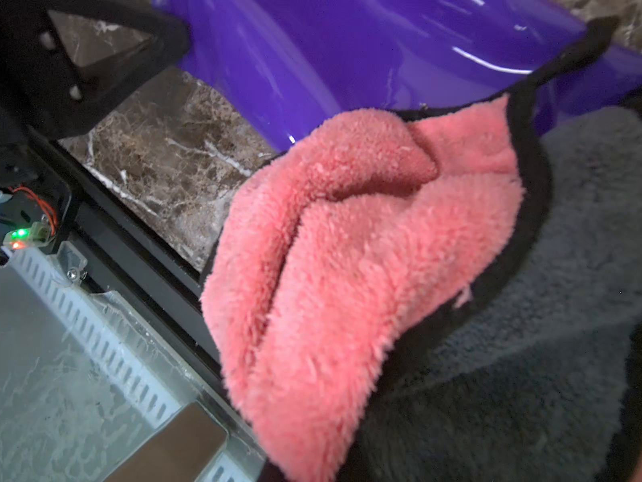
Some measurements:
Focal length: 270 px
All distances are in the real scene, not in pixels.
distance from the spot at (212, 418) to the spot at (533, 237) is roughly 23.2cm
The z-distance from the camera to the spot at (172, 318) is 22.2cm.
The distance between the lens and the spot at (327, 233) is 6.5cm.
